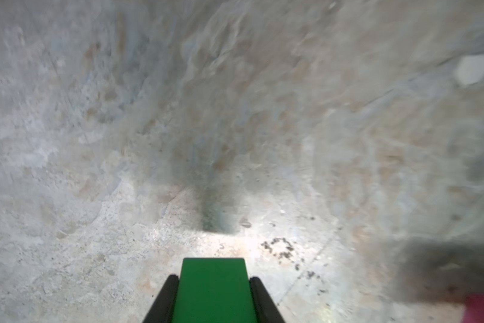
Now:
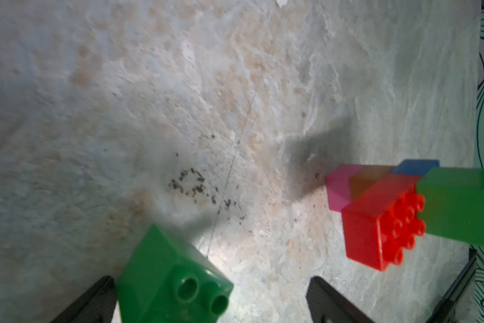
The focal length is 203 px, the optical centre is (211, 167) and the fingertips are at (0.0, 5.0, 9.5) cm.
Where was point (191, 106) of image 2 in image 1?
[297, 191]
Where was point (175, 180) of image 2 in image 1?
[267, 243]
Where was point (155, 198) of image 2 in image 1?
[249, 250]
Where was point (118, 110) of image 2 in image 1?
[238, 187]
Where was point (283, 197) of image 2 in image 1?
[382, 293]
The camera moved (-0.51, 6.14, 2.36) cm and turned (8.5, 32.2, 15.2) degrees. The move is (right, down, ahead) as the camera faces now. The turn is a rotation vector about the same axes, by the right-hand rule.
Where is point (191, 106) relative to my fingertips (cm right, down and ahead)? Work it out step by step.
Match in image 1: (297, 191)
Lens distortion: small
With the camera's turn undone = (297, 191) rotated by (-8.5, -32.2, -15.2) degrees = (187, 212)
Parallax in y = 212 - 106 = 106 px
Pixels from centre = 212 - 167 = 45 px
Depth = (focal length * move down - pixels from centre * move ahead) / parallax = (203 * 6.14 - 45 * 2.36) / 106 = (1246.42 - 106.2) / 106 = 1140.22 / 106 = 10.8 cm
Right of the camera: about -1.1 cm
Down from the camera: about -3.0 cm
From the fingertips = (right, down, depth) - fingertips = (-1.1, -3.0, 10.8) - (0.0, 5.0, 9.5) = (-1.1, -8.0, 1.3) cm
Would closing now pinch that exact spot? no
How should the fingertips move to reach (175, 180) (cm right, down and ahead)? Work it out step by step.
Match in image 1: (267, 243)
Lens distortion: small
With the camera's turn undone = (267, 243) rotated by (-8.5, -32.2, -15.2) degrees = (174, 275)
Parallax in y = 275 - 180 = 95 px
Pixels from centre = 275 - 167 = 108 px
Depth = (focal length * move down - pixels from centre * move ahead) / parallax = (203 * 6.14 - 108 * 2.36) / 95 = (1246.42 - 254.88) / 95 = 991.54 / 95 = 10.4 cm
Right of the camera = (x - centre x) * depth / focal length = (175 - 211) * 10.4 / 203 = -1.8 cm
Down from the camera = (y - centre y) * depth / focal length = (180 - 167) * 10.4 / 203 = 0.7 cm
From the fingertips = (right, down, depth) - fingertips = (-1.8, 0.7, 10.4) - (0.0, 5.0, 9.5) = (-1.8, -4.3, 0.9) cm
Would closing now pinch that exact spot? no
